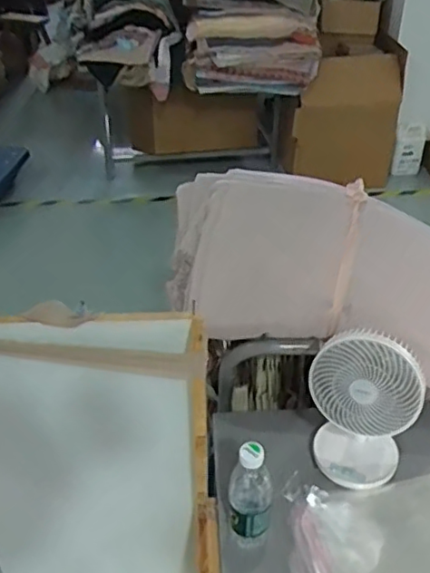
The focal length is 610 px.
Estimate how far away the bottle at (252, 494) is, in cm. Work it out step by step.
Edge pixels: (250, 441), (250, 547)
True span ~ 14.7 cm
Span in pixels = 547 - 441 = 106 px
Depth = focal length * true span / span in pixels = 610 * 14.7 / 106 = 84.6 cm
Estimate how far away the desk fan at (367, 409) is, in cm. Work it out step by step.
Edge pixels: (365, 329), (365, 489)
True span ~ 24.1 cm
Span in pixels = 489 - 329 = 160 px
Depth = focal length * true span / span in pixels = 610 * 24.1 / 160 = 91.9 cm
